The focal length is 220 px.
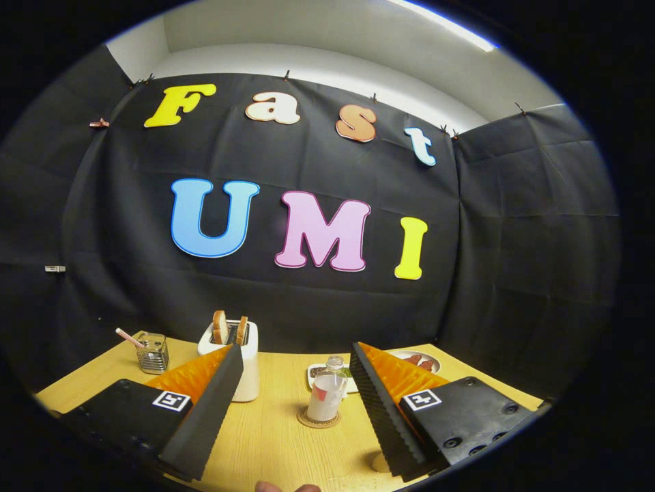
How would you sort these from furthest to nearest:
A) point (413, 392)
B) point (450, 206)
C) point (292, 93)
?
1. point (450, 206)
2. point (292, 93)
3. point (413, 392)

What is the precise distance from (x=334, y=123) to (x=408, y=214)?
1.822 ft

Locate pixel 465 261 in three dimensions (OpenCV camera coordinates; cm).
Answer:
(75.1, 8.5, 104.2)

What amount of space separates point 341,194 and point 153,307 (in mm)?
823

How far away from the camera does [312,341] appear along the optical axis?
0.758m

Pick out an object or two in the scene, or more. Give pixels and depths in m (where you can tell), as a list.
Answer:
- wooden table [274, 437]
- round cork coaster [318, 419]: 0.317 m
- glass cup [152, 352]
- small clear bottle [327, 390]
- white toaster [250, 370]: 0.346 m

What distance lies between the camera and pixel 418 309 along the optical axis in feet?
3.145

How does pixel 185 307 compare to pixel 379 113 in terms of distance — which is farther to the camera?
pixel 379 113

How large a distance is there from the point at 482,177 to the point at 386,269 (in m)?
0.863

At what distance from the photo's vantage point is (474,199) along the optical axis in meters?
1.035

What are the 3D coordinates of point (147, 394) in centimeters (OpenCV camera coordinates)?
(-7.2, 7.1, 4.8)

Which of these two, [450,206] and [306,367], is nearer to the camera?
[306,367]

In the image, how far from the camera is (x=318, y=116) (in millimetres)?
809

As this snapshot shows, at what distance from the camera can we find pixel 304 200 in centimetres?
76.1

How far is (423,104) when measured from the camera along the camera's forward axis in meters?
1.162

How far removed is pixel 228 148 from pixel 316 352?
3.030ft

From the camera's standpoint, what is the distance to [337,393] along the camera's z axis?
31.0cm

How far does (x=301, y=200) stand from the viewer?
75.8 centimetres
